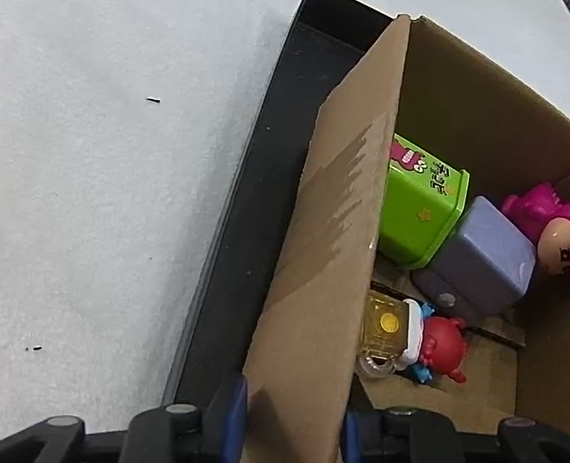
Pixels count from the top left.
| depth to the surface at x=500, y=147 | 25.2cm. |
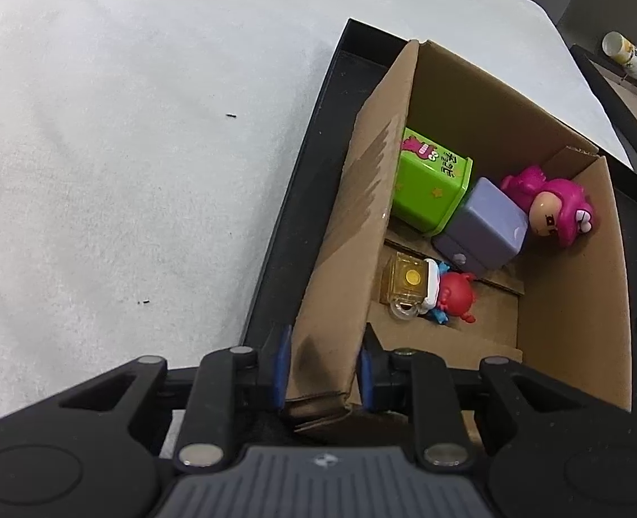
| depth to the surface at x=371, y=388 | 9.9cm. |
